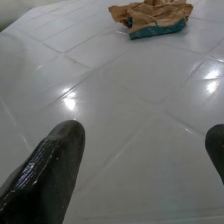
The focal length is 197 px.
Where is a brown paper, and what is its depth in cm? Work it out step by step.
Position in the image: (152, 17)
Opposite edges: (120, 22), (191, 11)
Span in pixels = √((191 - 120)² + (22 - 11)²) = 72 px
Actual span ≈ 12.7 cm
Distance = focal length × actual span / span in pixels = 197 × 12.7 / 72 = 34.7 cm
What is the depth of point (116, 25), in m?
0.394
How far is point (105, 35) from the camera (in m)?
0.360
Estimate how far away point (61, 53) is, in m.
0.334
